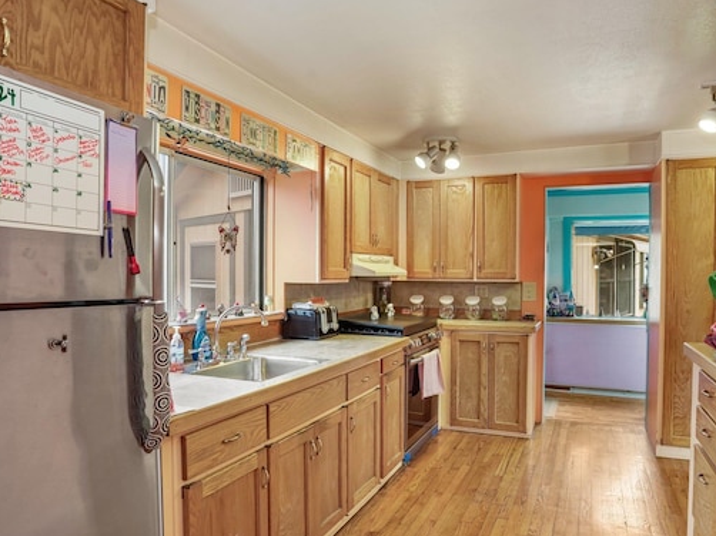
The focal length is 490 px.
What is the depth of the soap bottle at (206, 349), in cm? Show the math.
Endpoints: (204, 335), (207, 364)
True size: about 14.2 cm
Size in the image = sqrt((207 - 204)^2 + (364 - 335)^2) = 29 px
Distance from the camera = focal length * true size / size in the image = 490 * 14.2 / 29 = 239.9 cm
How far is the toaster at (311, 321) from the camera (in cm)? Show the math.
Endpoints: (283, 322), (339, 323)
True size: about 36.5 cm
Size in the image = sqrt((339 - 283)^2 + (323 - 322)^2) = 56 px
Distance from the camera = focal length * true size / size in the image = 490 * 36.5 / 56 = 319.4 cm
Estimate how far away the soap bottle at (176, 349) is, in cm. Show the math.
Endpoints: (177, 327), (177, 372)
True size: about 21.1 cm
Size in the image = 372 - 327 = 45 px
Distance from the camera = focal length * true size / size in the image = 490 * 21.1 / 45 = 229.8 cm
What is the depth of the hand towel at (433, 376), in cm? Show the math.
Endpoints: (430, 351), (432, 396)
True size: about 33.7 cm
Size in the image = sqrt((432 - 430)^2 + (396 - 351)^2) = 45 px
Distance from the camera = focal length * true size / size in the image = 490 * 33.7 / 45 = 367.0 cm
